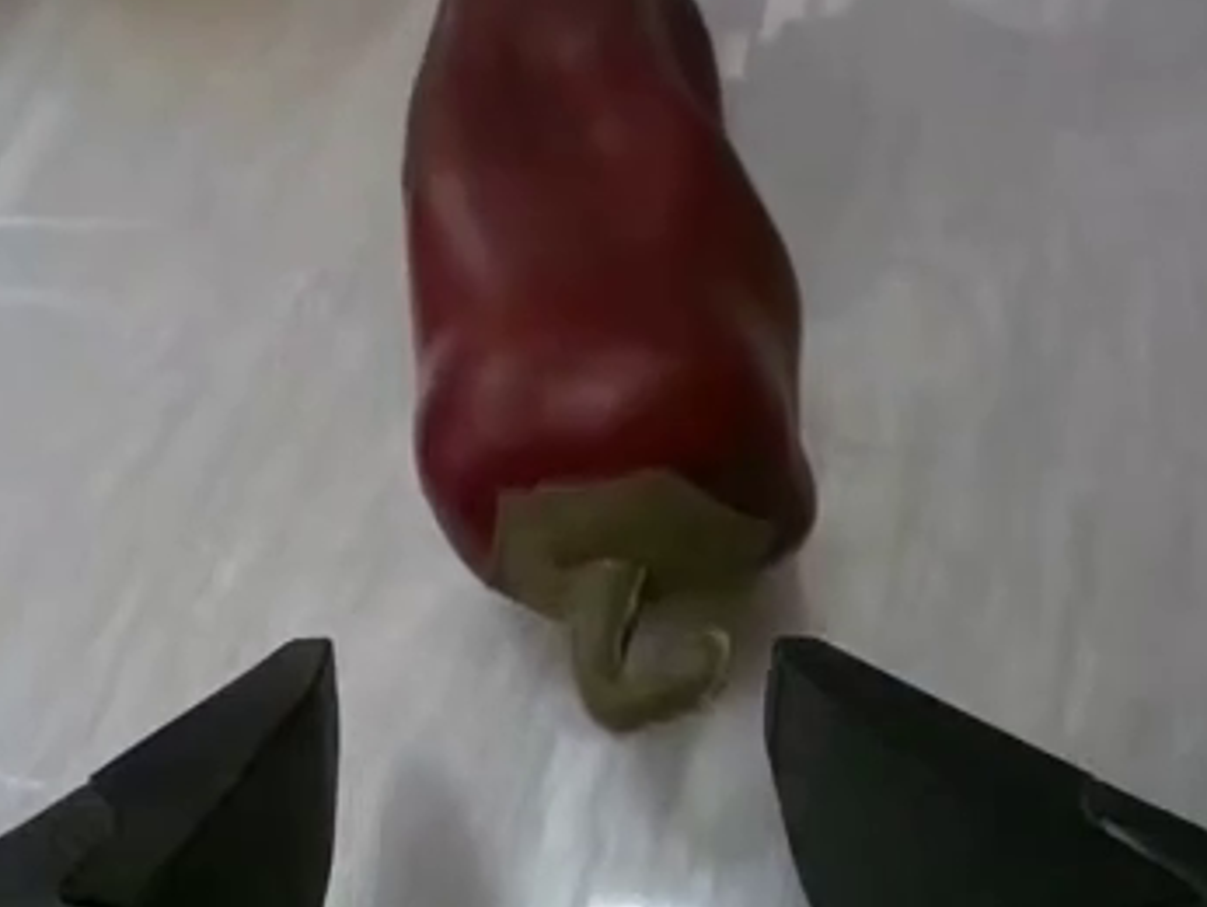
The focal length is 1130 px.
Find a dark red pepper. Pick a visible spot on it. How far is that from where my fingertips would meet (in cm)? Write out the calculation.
Where the fingertips would meet: at (552, 697), depth ≈ 11.0 cm
Dark red pepper: at (594, 315), depth ≈ 10.5 cm
Ahead = object depth − fingertip depth = 10.5 − 11.0 = -0.5 cm
Right of the fingertips ≈ 0.3 cm
Down from the fingertips ≈ -3.6 cm
Total distance = √(ahead² + right² + down²) = √((-0.5)² + 0.3² + (-3.6)²) = 3.6 cm
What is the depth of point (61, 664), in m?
0.146
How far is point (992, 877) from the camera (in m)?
0.069
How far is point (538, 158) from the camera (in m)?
0.119
